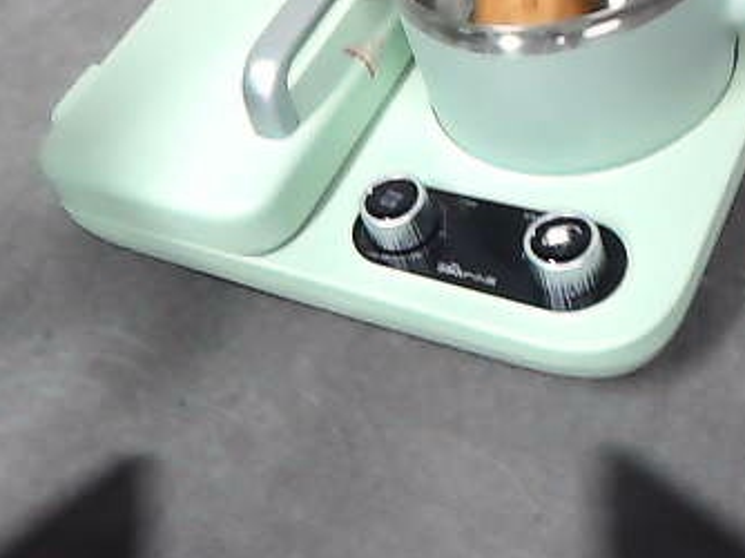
Is a small leftward camera yaw a good way to centre the steamer at (596, 79)?
a: no
b: yes
a
Is a leftward sweep from the image centre the one that risks meeting the steamer at (596, 79)?
a: yes
b: no
b
